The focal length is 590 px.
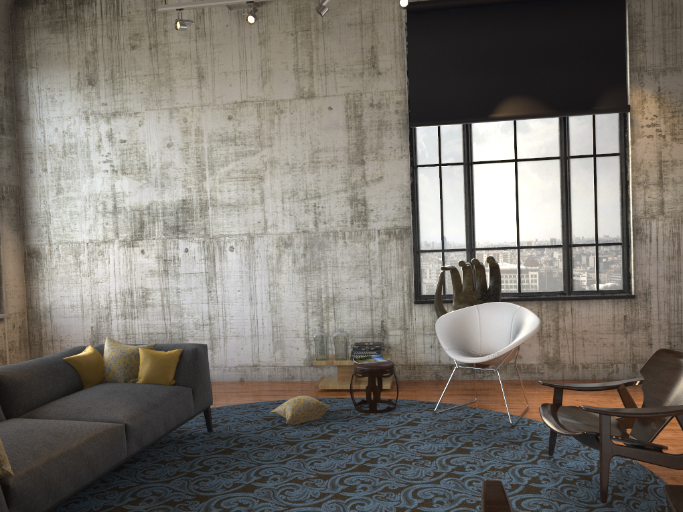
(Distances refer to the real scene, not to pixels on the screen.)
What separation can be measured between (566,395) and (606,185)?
8.27 ft

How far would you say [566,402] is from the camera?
590cm

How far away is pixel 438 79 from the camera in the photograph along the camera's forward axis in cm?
712

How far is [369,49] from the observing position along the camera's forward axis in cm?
724

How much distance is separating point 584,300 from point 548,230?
2.99 ft

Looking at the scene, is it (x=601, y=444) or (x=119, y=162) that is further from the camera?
(x=119, y=162)

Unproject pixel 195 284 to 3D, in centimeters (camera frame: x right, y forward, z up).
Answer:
(-188, 760, -36)

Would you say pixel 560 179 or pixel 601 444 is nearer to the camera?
pixel 601 444

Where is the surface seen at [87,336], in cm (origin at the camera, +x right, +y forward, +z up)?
(-337, 783, -107)

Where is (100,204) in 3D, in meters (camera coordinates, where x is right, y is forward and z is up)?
(-3.15, 7.78, 0.67)

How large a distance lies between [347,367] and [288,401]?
143 centimetres

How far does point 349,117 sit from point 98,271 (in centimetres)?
383

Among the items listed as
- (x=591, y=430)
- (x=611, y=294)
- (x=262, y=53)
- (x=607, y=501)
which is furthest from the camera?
(x=262, y=53)

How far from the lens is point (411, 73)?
7.17 m

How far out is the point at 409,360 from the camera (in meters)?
7.20

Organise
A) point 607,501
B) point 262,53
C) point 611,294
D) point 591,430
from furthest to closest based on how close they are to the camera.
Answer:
point 262,53, point 611,294, point 591,430, point 607,501

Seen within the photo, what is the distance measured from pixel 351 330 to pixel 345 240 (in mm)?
1109

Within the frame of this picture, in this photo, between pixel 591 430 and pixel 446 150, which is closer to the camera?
pixel 591 430

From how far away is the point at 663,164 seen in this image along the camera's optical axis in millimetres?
6754

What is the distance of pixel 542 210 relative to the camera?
7.06m

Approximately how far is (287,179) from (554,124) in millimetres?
3254

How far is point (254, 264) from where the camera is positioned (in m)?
7.48

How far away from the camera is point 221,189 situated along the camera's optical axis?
7.54 meters
